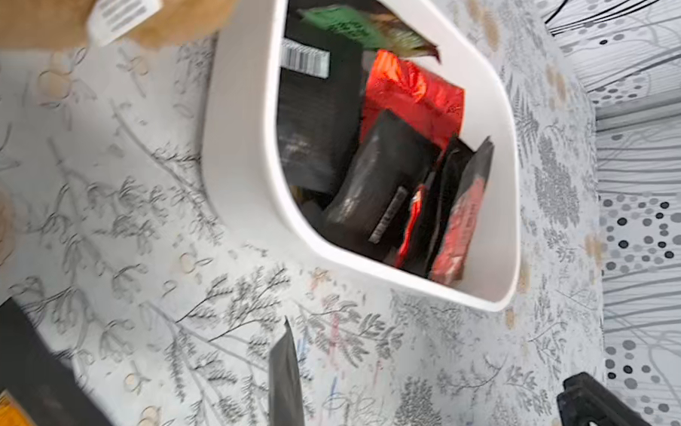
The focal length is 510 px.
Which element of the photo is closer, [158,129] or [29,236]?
[29,236]

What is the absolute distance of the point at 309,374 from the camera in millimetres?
290

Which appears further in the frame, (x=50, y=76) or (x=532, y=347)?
(x=532, y=347)

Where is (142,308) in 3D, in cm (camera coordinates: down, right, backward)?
(3.9, -8.7, -21.4)

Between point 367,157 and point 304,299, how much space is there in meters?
0.086

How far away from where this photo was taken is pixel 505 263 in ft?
1.208

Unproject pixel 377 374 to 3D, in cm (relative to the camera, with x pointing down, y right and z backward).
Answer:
(9.7, 2.1, -34.1)

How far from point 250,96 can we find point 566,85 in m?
0.647

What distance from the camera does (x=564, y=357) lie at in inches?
24.06

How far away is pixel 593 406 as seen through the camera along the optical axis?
10.83 inches

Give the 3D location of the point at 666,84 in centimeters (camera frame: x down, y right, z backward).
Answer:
(-18.1, 47.1, -81.3)

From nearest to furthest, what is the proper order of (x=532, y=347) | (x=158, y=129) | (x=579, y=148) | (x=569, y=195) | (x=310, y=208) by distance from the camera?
(x=158, y=129)
(x=310, y=208)
(x=532, y=347)
(x=569, y=195)
(x=579, y=148)

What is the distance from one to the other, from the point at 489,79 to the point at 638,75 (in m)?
0.538

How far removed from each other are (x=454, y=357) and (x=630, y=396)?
18.93 inches

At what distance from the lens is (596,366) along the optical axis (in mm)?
699

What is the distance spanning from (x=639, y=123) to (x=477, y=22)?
46.0cm

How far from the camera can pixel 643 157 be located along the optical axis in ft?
2.765

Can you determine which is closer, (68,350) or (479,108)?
(68,350)

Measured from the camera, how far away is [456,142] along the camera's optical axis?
0.331 m

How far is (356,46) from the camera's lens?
29.1cm

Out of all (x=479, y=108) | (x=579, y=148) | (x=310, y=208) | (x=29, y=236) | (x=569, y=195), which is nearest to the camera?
(x=29, y=236)

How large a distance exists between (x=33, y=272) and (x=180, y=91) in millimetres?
105

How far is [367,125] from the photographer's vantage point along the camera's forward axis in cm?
30.3
